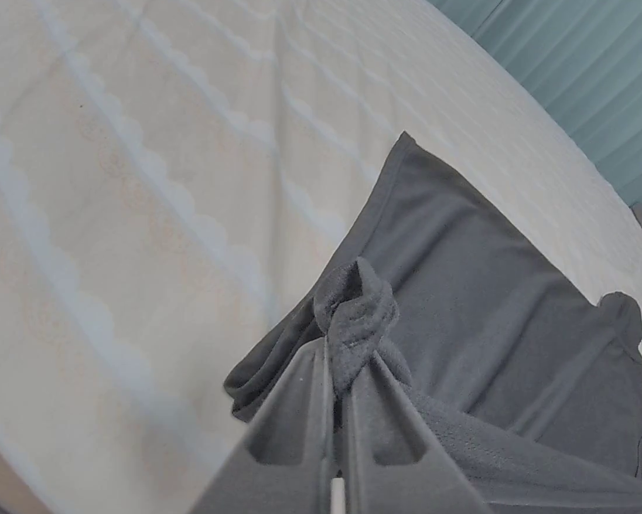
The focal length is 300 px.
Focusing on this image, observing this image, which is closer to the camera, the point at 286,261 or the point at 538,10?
the point at 286,261

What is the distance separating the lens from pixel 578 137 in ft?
3.726

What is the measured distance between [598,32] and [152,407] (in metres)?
1.765

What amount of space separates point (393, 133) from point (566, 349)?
0.298m

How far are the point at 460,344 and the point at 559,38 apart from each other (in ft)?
5.126

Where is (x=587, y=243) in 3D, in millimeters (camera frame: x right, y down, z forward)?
(497, -1, 455)

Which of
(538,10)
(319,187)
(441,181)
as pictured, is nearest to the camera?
(319,187)

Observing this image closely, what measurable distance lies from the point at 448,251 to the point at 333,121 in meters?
0.157

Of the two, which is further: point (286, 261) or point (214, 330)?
point (286, 261)

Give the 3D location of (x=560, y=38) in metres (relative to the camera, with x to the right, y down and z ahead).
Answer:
(1.095, -0.926, 0.893)

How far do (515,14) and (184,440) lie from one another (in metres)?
1.700

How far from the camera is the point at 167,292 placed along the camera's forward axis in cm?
14.9

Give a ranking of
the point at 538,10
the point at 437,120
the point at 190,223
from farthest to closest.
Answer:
the point at 538,10, the point at 437,120, the point at 190,223

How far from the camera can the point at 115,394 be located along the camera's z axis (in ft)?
0.397

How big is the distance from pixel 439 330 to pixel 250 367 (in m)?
0.132

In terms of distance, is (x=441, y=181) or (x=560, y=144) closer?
(x=441, y=181)

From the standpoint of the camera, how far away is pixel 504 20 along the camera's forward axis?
98.0 centimetres

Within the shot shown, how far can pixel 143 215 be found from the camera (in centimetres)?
15.7

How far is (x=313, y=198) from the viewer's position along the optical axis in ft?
0.710

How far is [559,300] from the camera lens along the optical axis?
0.296 meters

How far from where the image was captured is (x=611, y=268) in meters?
0.473

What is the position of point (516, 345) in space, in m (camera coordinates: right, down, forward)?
(0.168, 0.084, 0.239)

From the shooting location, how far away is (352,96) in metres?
0.296
